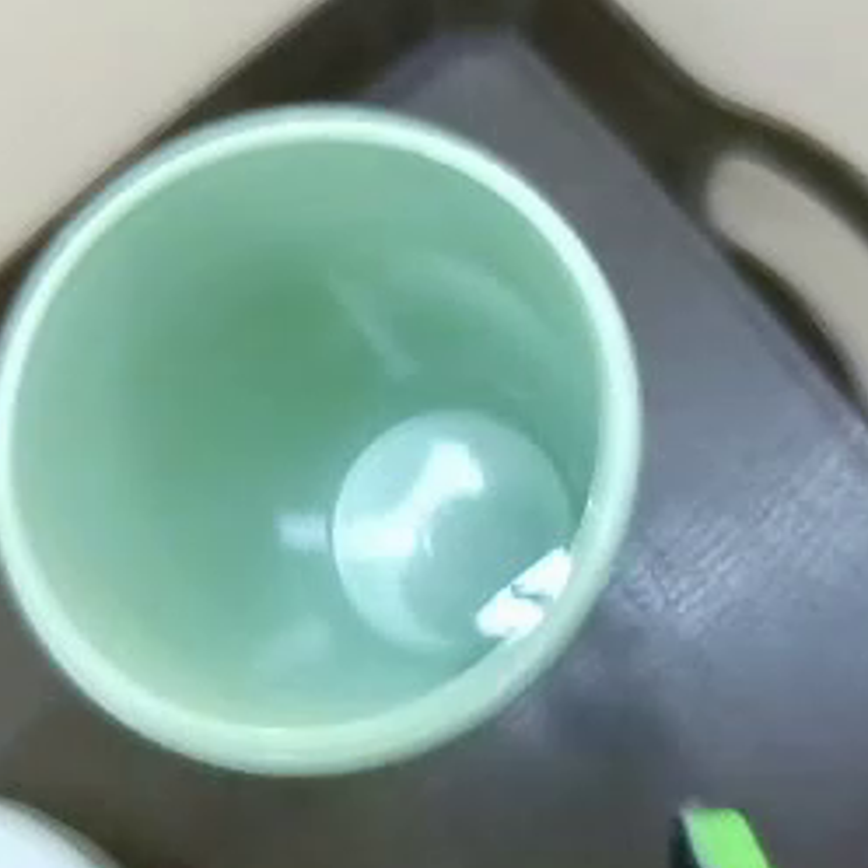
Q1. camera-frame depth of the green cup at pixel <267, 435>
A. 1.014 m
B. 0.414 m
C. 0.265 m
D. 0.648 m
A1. C

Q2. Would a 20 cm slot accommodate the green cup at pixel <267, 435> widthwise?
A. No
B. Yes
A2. B

